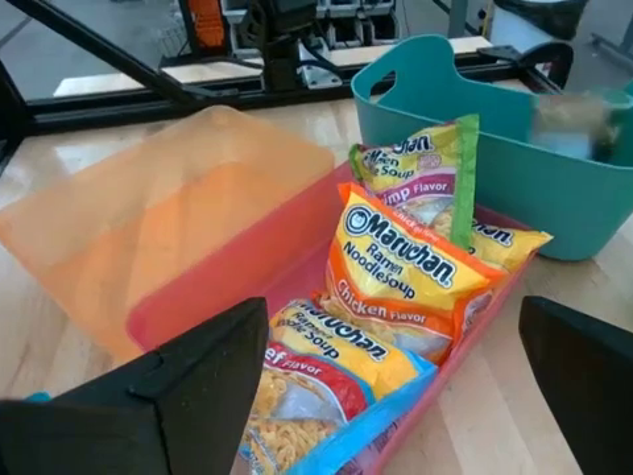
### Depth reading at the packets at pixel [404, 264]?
I'd estimate 27.4 centimeters.

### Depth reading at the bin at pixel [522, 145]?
I'd estimate 29.7 centimeters.

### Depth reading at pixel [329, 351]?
I'd estimate 24.5 centimeters.

